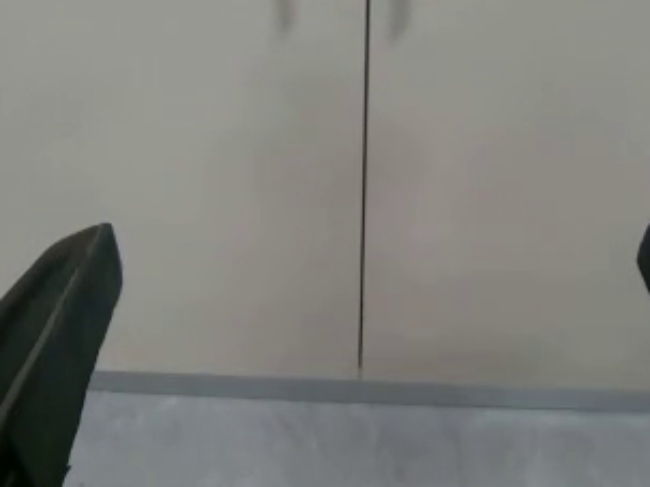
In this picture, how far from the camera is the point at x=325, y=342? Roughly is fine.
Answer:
Roughly 75 centimetres.
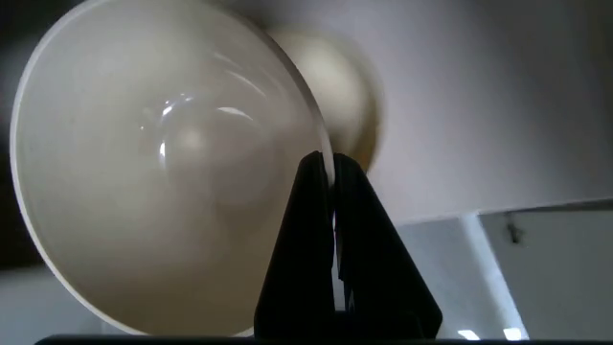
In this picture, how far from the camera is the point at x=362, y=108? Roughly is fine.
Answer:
Roughly 24 centimetres.
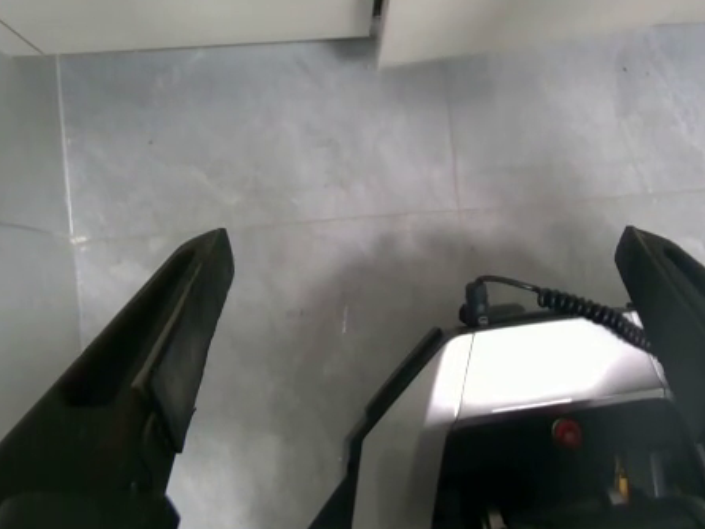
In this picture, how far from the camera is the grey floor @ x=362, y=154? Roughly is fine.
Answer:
Roughly 79 centimetres.
